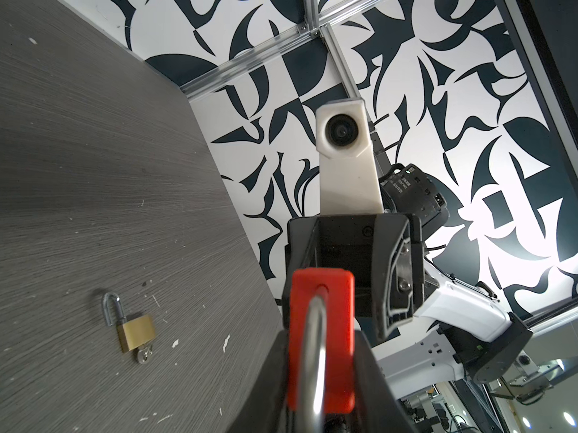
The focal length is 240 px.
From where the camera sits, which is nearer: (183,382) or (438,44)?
(183,382)

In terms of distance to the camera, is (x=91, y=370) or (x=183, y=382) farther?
(x=183, y=382)

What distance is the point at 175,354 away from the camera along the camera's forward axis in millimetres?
331

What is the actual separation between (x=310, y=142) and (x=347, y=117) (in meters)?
0.601

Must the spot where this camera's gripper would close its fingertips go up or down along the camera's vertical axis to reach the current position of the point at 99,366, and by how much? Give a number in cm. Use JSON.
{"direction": "down", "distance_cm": 8.1}

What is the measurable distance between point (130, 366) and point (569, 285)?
41.49 inches

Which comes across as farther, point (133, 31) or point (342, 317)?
point (133, 31)

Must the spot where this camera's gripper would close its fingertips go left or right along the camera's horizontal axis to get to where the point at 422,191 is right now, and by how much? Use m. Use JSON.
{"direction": "right", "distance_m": 0.122}

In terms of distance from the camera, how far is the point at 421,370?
38.4cm

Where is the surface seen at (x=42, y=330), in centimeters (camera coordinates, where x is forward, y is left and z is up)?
(22.5, 19.6, -8.5)

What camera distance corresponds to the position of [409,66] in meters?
0.667

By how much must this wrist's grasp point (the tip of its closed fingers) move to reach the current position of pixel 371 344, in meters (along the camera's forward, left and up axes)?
(0.662, -0.256, -0.331)

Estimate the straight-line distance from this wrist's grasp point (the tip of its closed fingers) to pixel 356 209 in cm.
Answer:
11.0

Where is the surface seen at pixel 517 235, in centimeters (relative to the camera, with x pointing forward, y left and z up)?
(64.5, -68.0, -5.4)

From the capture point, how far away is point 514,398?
52.5cm

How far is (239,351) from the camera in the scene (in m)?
0.456

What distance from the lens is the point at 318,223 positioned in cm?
17.3

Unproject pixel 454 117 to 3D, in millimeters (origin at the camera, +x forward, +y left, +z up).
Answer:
(654, -492, 276)

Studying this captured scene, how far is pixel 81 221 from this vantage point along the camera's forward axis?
290mm

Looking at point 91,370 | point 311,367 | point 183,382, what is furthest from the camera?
point 183,382

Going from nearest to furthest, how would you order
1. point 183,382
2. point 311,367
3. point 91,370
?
point 311,367, point 91,370, point 183,382

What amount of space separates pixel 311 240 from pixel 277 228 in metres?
0.618

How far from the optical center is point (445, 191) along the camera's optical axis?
0.672 metres

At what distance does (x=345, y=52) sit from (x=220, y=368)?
0.791 meters

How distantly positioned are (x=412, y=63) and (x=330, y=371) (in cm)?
83.5

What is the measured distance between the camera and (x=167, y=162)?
488 mm

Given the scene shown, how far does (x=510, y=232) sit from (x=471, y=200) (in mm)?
149
